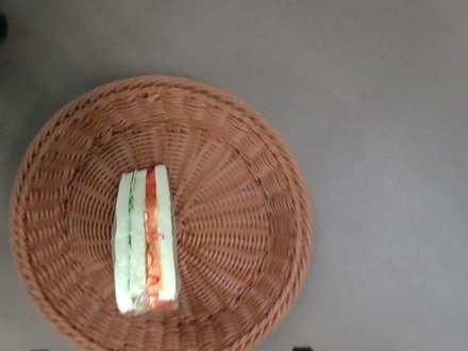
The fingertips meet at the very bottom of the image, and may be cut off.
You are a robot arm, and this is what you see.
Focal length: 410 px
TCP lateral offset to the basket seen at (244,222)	34 mm right
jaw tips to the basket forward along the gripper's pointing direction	271 mm
